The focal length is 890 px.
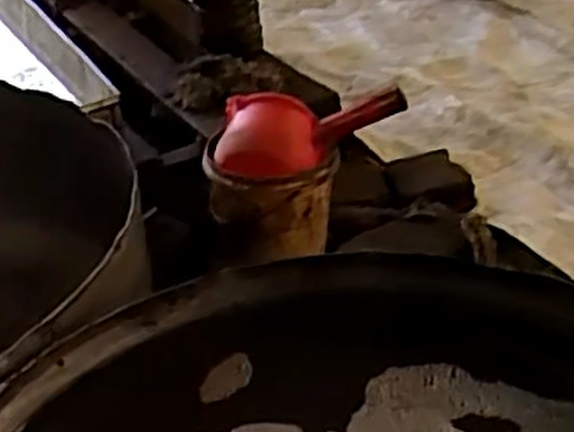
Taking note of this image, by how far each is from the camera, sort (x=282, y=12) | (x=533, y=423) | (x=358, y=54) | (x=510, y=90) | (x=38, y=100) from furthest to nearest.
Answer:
(x=282, y=12)
(x=358, y=54)
(x=510, y=90)
(x=38, y=100)
(x=533, y=423)

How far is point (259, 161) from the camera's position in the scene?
1136 mm

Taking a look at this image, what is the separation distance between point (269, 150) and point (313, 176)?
7.2cm

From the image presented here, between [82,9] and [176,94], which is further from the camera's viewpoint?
[82,9]

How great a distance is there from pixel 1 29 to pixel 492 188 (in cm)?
98.9

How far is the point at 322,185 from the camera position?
112.0 cm

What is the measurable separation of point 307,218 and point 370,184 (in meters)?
0.217

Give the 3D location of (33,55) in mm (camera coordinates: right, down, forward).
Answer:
(-479, -303, 1653)

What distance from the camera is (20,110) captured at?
1.014 meters

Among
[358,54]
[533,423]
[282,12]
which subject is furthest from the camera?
[282,12]

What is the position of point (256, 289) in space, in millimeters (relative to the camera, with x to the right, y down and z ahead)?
(-24, 58, 709)

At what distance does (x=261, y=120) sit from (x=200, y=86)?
13.59 inches

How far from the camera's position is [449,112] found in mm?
1599

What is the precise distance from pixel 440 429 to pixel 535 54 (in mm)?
1315

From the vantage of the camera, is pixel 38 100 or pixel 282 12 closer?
pixel 38 100

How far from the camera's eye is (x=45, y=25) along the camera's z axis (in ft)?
5.067

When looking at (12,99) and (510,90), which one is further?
(510,90)

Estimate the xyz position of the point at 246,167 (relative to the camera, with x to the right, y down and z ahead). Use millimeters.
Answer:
(-52, -62, 1140)

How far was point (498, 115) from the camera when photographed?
5.103 ft

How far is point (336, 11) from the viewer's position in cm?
207.1

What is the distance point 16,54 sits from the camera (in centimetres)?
167.8

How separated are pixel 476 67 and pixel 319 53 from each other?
1.082 ft

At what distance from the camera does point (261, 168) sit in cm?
113.8
